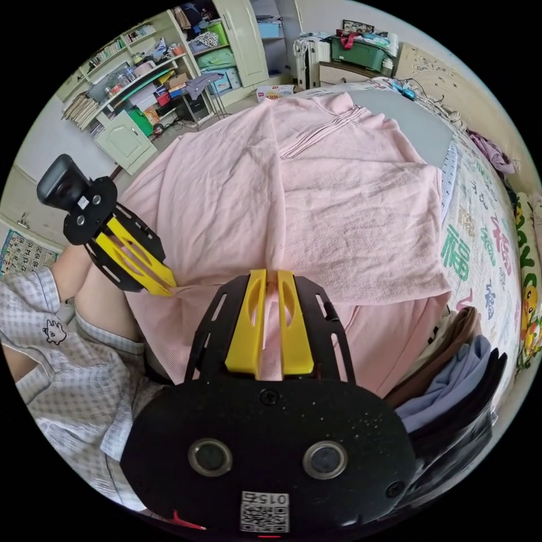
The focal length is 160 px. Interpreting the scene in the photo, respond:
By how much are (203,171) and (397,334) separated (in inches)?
15.89

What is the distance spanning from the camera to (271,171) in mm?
211

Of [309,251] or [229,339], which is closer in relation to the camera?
[229,339]

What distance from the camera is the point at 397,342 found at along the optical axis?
16.0cm

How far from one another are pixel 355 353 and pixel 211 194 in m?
0.307

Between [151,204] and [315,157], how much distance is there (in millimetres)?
330

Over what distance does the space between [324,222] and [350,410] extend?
7.96 inches

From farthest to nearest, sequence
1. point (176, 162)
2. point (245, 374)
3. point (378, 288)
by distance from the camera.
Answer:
1. point (176, 162)
2. point (378, 288)
3. point (245, 374)

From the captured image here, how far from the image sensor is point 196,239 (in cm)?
21.0

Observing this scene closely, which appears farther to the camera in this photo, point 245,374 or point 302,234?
point 302,234

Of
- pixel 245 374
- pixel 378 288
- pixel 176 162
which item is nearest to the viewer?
pixel 245 374

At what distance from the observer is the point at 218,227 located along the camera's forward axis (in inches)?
8.22

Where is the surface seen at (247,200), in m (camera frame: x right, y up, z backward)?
(-0.035, 0.108, -0.210)

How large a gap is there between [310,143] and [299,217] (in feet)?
0.608

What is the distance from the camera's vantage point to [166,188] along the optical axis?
24.9 cm

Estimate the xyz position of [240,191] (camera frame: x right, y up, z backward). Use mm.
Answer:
(-47, 128, -217)

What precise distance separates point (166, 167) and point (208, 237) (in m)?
0.254

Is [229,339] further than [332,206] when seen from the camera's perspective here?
No

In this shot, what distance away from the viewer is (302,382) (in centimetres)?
4.9

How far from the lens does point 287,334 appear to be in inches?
2.88

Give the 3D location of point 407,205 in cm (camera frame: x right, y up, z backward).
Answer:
(22.0, 11.6, -18.9)

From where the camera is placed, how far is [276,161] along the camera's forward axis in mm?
213

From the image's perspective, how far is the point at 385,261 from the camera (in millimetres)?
175
